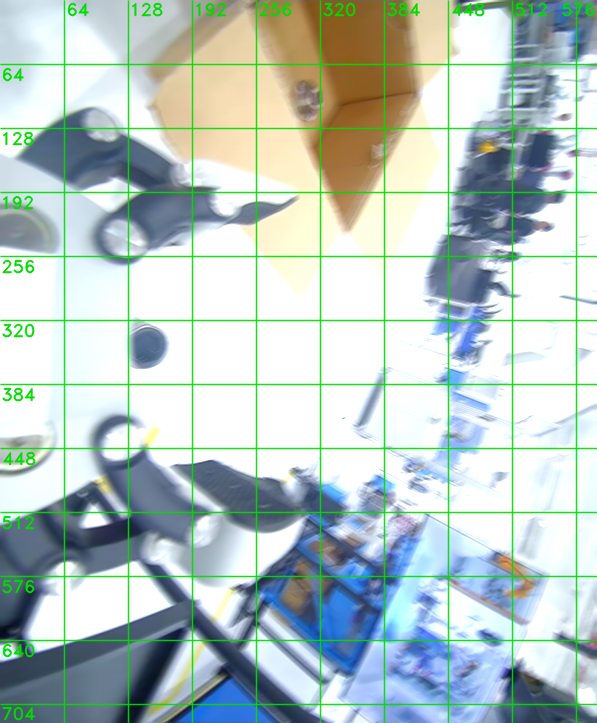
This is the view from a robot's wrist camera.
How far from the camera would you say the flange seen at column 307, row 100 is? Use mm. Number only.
410
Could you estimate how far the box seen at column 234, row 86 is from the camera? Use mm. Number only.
191
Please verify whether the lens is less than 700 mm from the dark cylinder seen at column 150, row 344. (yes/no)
Yes.
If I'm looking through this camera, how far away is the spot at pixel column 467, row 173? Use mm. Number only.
3754
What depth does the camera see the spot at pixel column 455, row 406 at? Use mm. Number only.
3219
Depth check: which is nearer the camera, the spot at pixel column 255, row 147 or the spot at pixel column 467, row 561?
spot at pixel column 255, row 147
